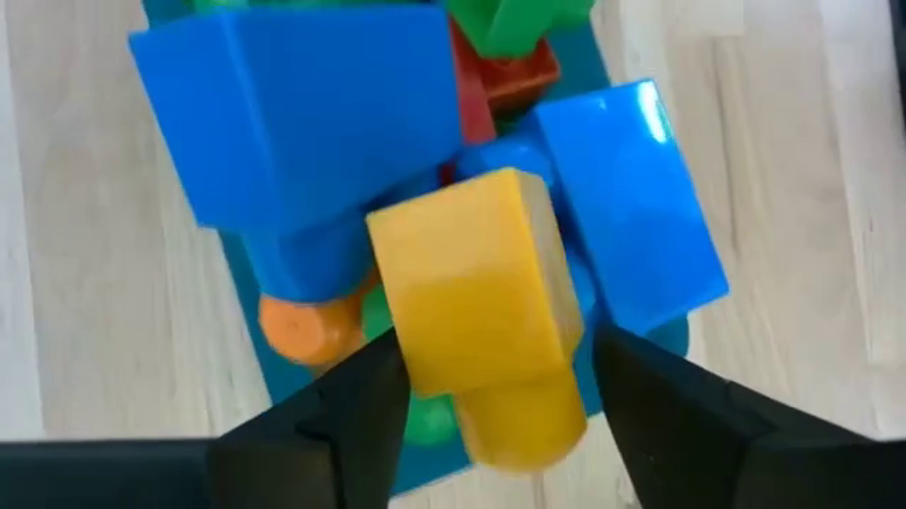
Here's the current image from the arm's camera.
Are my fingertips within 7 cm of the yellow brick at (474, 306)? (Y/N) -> Y.
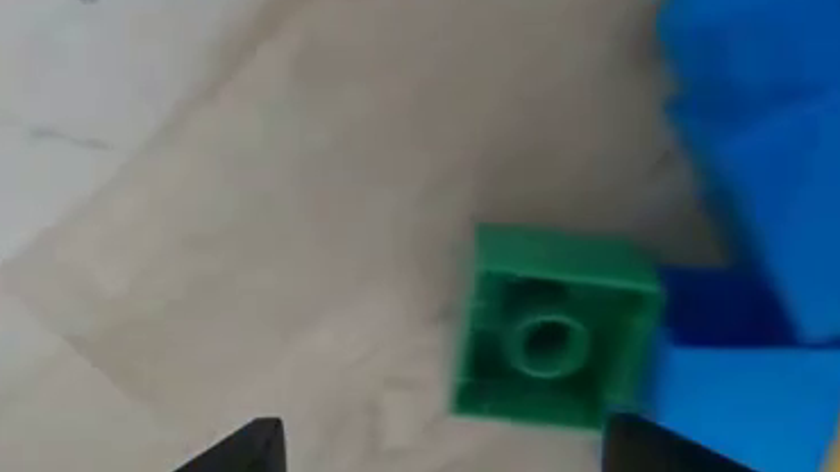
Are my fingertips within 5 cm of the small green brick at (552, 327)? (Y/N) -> Y.
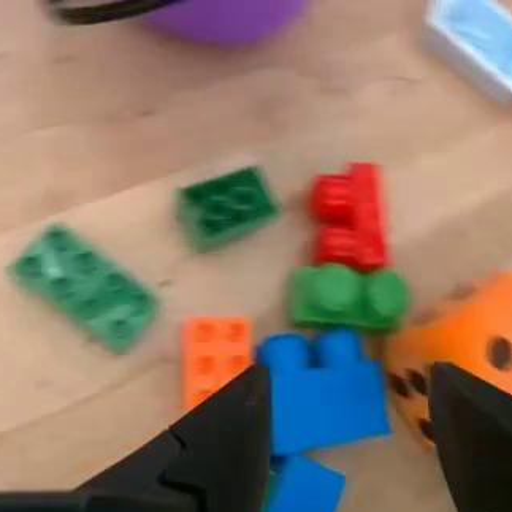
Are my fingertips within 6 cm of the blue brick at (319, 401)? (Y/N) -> N.
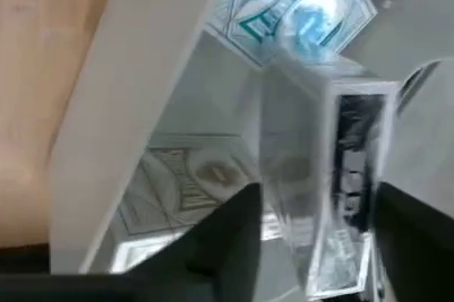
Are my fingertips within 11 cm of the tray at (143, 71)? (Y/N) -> Y.
